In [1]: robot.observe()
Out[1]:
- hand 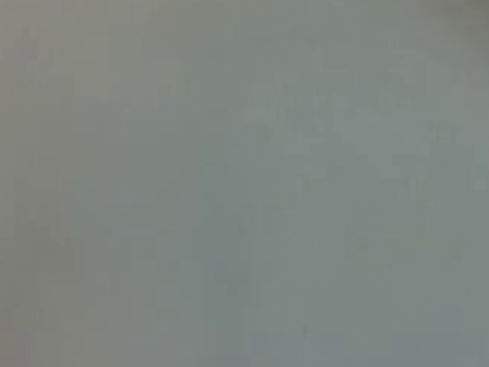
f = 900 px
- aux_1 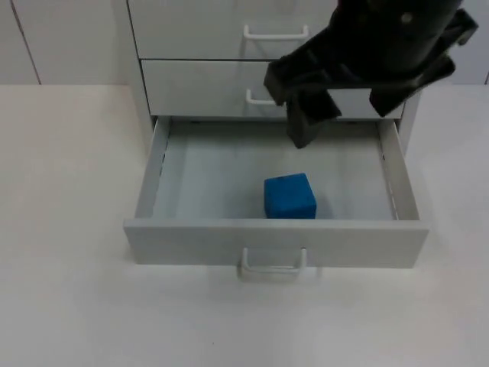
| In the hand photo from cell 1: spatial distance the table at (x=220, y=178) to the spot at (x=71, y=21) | 5.6 inches |
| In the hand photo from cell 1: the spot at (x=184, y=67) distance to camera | 21.5 inches |
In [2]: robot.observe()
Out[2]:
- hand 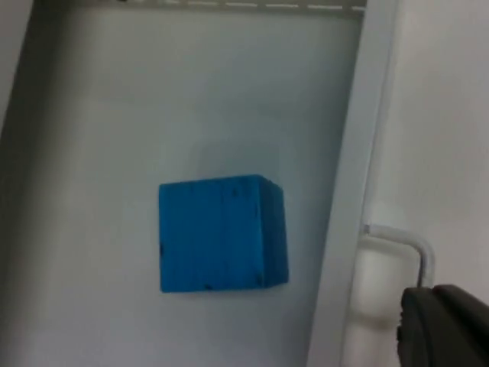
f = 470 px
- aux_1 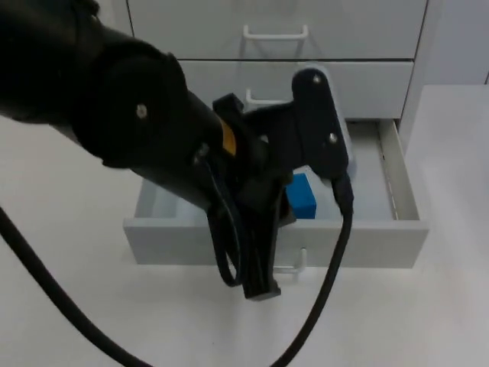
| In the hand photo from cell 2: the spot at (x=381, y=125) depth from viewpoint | 9.9 inches |
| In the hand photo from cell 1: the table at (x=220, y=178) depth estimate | 20.0 inches |
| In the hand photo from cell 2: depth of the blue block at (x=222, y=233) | 8.5 inches |
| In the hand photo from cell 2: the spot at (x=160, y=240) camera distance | 8.9 inches |
